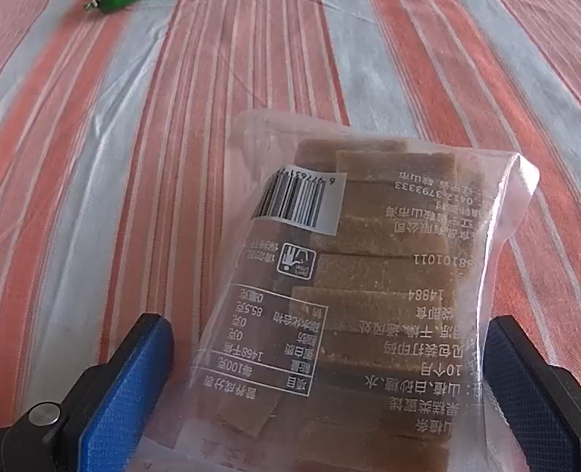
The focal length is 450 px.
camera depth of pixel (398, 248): 11.1 centimetres
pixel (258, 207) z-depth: 12.5 centimetres
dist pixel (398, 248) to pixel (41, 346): 10.9 centimetres
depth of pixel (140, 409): 9.5 centimetres
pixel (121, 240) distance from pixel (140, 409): 6.4 centimetres
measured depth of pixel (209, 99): 17.7 centimetres
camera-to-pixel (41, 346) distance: 12.2 centimetres
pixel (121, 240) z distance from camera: 14.2 centimetres
